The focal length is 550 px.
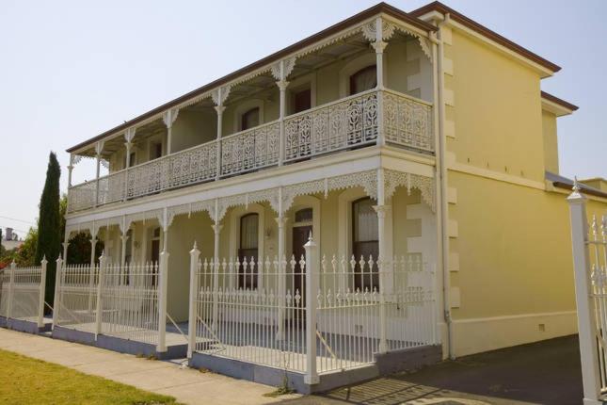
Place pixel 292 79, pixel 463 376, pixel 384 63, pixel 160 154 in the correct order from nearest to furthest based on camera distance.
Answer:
1. pixel 463 376
2. pixel 384 63
3. pixel 292 79
4. pixel 160 154

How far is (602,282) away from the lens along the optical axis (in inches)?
228

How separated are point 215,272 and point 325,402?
3101 millimetres

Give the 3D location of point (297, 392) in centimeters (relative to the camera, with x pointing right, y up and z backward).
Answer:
(-8, -269, -775)

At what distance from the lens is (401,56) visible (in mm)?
12266

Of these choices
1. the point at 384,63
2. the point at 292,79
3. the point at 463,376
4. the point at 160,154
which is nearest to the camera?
the point at 463,376

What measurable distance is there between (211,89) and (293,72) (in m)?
2.27

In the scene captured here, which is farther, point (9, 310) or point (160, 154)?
point (160, 154)

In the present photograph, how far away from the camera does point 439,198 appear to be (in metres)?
11.2

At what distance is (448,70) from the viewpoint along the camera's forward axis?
1186 cm

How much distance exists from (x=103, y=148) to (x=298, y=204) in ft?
35.2

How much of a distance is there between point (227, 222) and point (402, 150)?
7864 millimetres

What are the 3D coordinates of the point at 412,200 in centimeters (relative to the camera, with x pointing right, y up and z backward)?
(230, 5, -1151)

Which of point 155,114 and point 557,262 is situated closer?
point 557,262

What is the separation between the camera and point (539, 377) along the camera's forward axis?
345 inches

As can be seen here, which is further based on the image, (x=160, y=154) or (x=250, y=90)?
(x=160, y=154)

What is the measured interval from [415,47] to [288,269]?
249 inches

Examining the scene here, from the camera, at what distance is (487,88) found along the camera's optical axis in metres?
13.1

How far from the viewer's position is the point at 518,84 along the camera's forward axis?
14.2 m

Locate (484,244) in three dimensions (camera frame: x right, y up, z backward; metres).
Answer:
(3.99, -0.93, -12.09)

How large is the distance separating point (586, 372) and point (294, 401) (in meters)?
3.57

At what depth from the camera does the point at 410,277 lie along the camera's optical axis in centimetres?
1091

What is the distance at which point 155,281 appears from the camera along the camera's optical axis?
36.4ft
